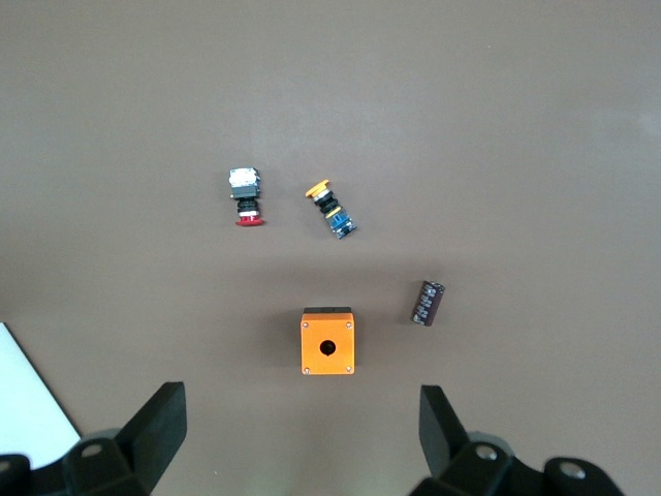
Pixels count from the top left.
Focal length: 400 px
So how far away from us is the spot at pixel [71, 413] in this picture (mm)? 626
What distance is the spot at pixel [611, 180] from the camera at (mm)? 576
So how far is the spot at pixel [588, 54] from the spot at pixel [611, 180] (mm)? 180
Camera-to-spot at pixel [445, 113] range (mm)? 560
Give the depth of the spot at pixel [378, 167] relative to the camera. Answer in mm. 571
Tell me how far it is between the spot at pixel [378, 167] and the spot at pixel [445, 113]. Answer in mm. 120
